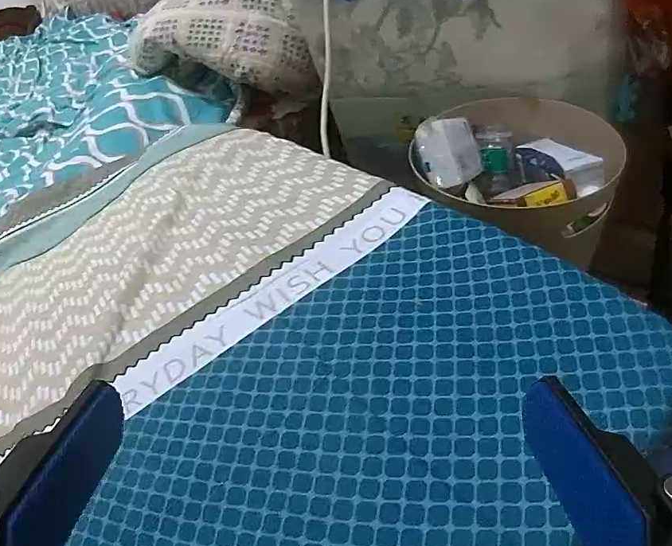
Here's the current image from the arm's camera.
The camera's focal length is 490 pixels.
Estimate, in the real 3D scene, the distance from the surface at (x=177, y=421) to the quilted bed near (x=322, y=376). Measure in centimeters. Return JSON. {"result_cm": 9.2}
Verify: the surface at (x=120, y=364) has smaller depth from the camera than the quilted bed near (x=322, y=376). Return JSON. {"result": false}
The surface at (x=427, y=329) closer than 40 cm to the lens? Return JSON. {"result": true}
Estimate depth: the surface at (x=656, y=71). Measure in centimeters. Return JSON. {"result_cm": 86.8}
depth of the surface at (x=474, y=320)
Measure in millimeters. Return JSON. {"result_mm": 284}
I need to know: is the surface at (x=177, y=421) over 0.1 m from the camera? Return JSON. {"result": true}
